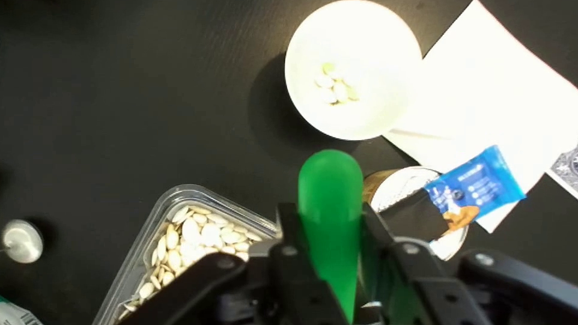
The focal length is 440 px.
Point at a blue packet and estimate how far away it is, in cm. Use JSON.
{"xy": [477, 188], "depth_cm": 35.6}
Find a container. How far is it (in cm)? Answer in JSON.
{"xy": [184, 195], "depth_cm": 35.0}
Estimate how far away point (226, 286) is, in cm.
11.2
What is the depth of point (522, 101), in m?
0.435
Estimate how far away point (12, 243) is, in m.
0.380
